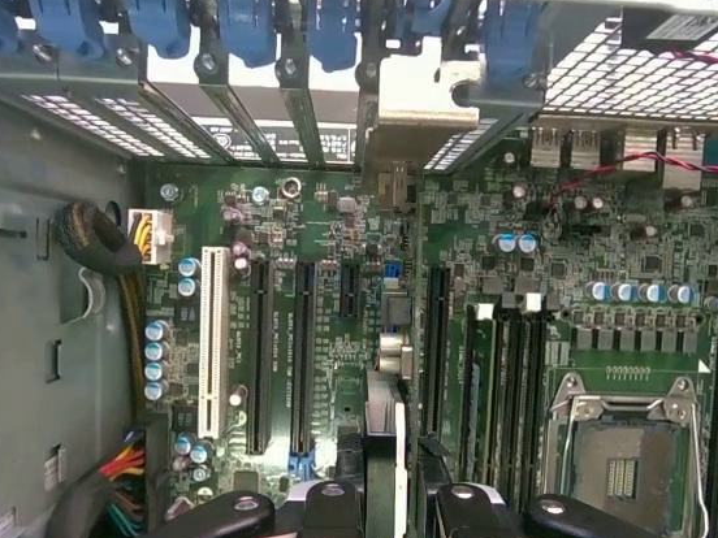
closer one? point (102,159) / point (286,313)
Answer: point (102,159)
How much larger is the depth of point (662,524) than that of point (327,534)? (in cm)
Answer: 15.5
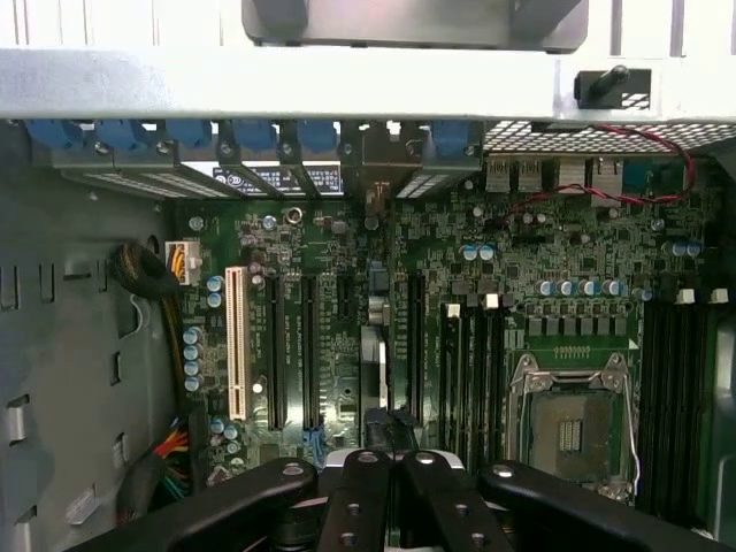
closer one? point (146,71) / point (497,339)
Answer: point (146,71)
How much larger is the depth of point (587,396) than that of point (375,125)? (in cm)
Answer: 12.3
